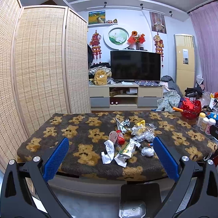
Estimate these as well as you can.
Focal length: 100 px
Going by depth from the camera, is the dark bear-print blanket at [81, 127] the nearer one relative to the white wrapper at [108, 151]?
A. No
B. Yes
A.
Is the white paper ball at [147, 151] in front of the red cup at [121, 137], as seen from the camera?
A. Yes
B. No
A.
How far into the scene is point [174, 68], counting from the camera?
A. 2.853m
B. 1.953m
B.
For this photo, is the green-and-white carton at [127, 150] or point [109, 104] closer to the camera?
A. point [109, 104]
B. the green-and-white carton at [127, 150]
B.
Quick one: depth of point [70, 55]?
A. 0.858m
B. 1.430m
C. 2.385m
A.
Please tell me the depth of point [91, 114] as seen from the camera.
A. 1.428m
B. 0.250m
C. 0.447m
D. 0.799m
D.
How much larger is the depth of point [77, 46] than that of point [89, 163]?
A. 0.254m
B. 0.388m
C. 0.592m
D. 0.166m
C.
